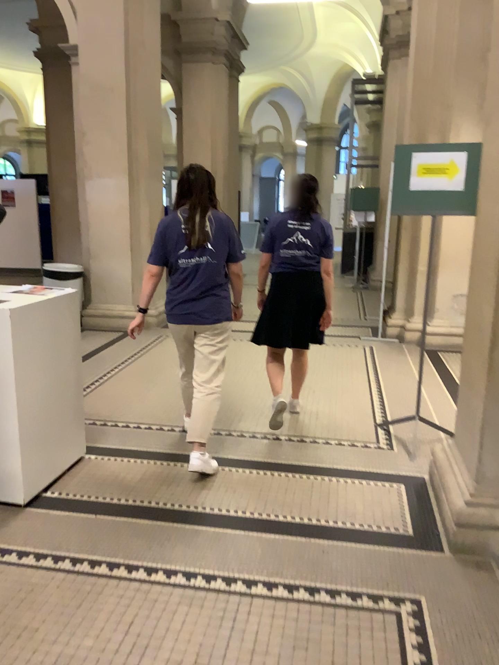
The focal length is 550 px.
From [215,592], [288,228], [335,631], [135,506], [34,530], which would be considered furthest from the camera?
[288,228]

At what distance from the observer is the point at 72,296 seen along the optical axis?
3031 millimetres

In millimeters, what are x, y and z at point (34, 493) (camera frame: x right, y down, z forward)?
(-1068, 838, 2758)

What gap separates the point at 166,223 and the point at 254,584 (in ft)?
6.14

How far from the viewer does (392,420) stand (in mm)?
3764

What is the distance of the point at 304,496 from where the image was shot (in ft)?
9.32

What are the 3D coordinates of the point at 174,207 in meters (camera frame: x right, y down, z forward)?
(-0.41, -0.64, 3.03)

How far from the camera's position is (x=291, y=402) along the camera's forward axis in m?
4.03

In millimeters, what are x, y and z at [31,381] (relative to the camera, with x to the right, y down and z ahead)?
(-1038, 271, 2648)

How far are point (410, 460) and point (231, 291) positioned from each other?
1440 millimetres

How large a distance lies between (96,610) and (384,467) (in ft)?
5.77

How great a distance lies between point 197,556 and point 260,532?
32 cm

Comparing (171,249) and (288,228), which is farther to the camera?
(288,228)

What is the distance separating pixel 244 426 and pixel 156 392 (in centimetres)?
89

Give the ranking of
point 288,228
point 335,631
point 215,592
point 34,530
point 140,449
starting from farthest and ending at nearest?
point 288,228 → point 140,449 → point 34,530 → point 215,592 → point 335,631

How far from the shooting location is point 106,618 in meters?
1.99

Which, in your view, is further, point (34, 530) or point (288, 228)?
point (288, 228)

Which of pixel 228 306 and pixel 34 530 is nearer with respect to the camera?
pixel 34 530

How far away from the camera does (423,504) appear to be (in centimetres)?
278

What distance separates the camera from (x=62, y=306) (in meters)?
2.90

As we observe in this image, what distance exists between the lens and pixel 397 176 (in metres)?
3.37

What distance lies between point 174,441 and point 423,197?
2122mm

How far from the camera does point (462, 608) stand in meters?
2.07
